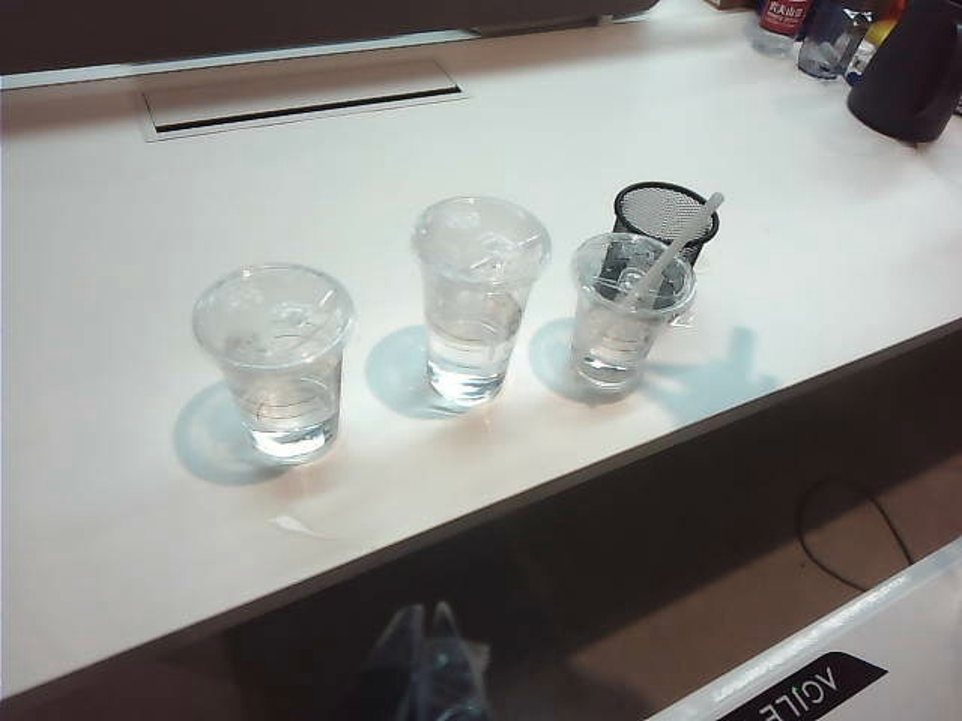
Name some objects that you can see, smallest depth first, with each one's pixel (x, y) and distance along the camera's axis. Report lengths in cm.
clear glass: [277, 334]; 42.3 cm
clear glass: [481, 259]; 46.2 cm
clear glass: [617, 329]; 52.5 cm
black mesh pen holder: [659, 211]; 61.0 cm
black pitcher: [911, 87]; 91.6 cm
clear glass: [836, 33]; 103.3 cm

